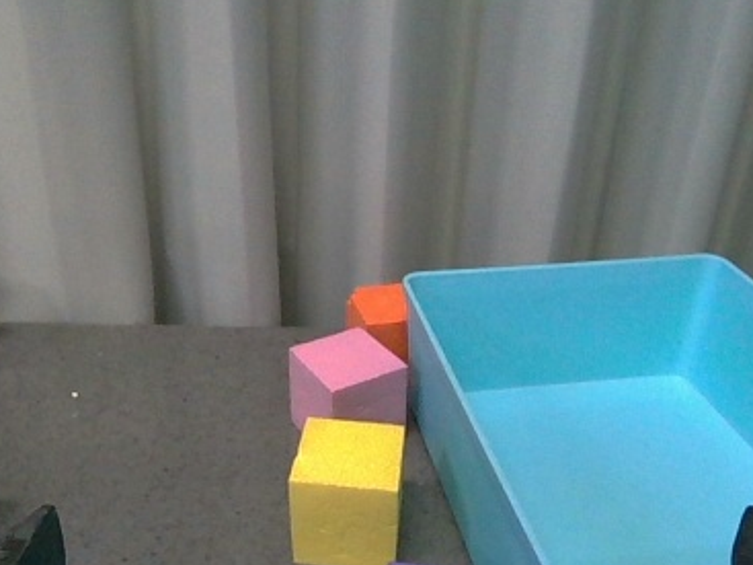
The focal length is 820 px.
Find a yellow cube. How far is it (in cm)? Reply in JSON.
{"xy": [343, 487], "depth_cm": 43.9}
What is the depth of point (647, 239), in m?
0.70
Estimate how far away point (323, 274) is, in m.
0.74
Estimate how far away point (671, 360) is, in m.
0.64
